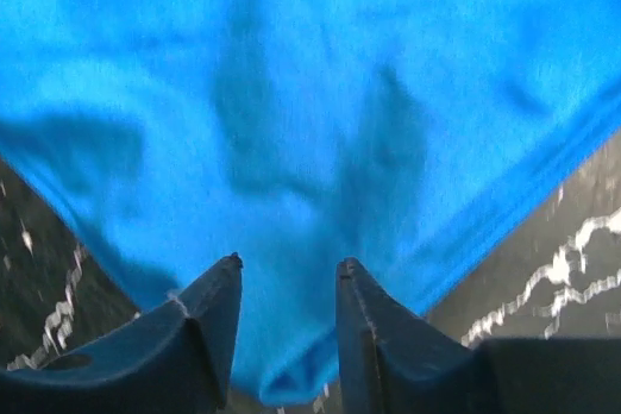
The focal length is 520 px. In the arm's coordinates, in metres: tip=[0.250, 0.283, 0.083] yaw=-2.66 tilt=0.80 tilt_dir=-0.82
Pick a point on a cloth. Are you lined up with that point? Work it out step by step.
Cloth: at (301, 92)
Where the gripper would land if it went straight down: (327, 237)
Gap right in the picture ≈ -0.011 m
Gap up in the picture ≈ 0.057 m
Picture right, in the arm's axes = (cos(yaw), sin(yaw)) = (cos(-2.66), sin(-2.66)) = (-0.886, -0.463)
Picture up, in the arm's axes = (-sin(yaw), cos(yaw)) = (0.463, -0.886)
Move = gap right × picture right + gap up × picture up = -0.011 × (-0.886, -0.463) + 0.057 × (0.463, -0.886) = (0.036, -0.045) m
New position = tip + move = (0.250, 0.283) + (0.036, -0.045) = (0.286, 0.238) m
Length of the move = √(0.036² + (-0.045)²) = 0.058 m
Lined up (within 0.02 m)? 0.058 ≥ 0.02, so no
